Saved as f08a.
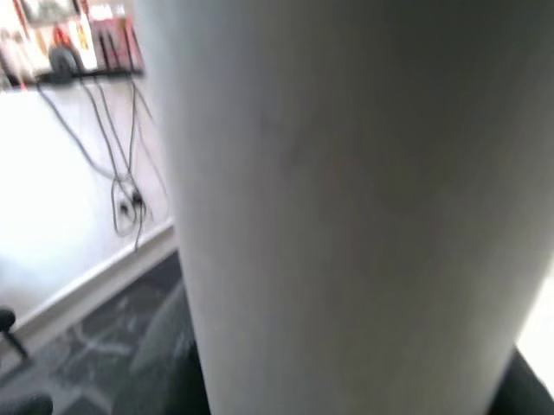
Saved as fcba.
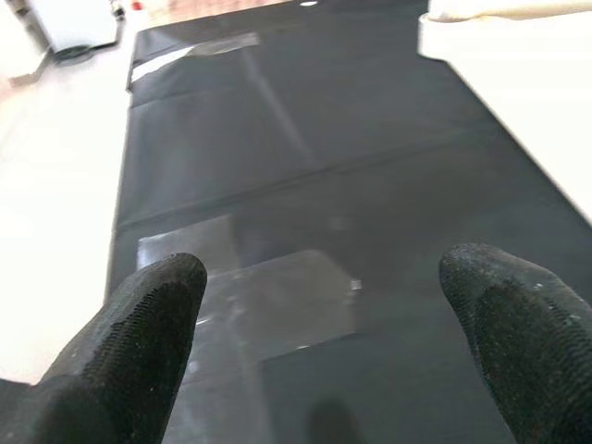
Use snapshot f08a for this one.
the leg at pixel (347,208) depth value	0.05 m.
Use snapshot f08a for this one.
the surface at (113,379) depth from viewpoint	0.23 m.
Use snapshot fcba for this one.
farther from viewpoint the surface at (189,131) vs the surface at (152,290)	The surface at (189,131).
